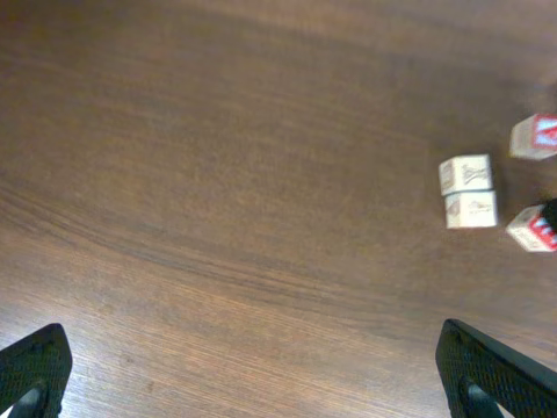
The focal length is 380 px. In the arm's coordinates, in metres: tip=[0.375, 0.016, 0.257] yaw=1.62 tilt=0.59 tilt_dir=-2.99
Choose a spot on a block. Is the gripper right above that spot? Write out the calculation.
Block: pixel (470, 204)
Going straight down, the gripper lands at: (272, 281)
Gap right in the image ≈ 0.174 m
Gap up in the image ≈ 0.071 m
Image right, in the arm's axes = (cos(yaw), sin(yaw)) = (cos(1.62), sin(1.62)) = (-0.049, 0.999)
Image up, in the arm's axes = (-sin(yaw), cos(yaw)) = (-0.999, -0.049)
Move = gap right · image right + gap up · image up = 0.174 · (-0.049, 0.999) + 0.071 · (-0.999, -0.049) = (-0.079, 0.170) m
Goal = tip + move = (0.375, 0.016) + (-0.079, 0.170) = (0.296, 0.186) m
Length of the move = √((-0.079)² + 0.170²) = 0.187 m
Lined up (within 0.02 m)? 0.187 ≥ 0.02, so no
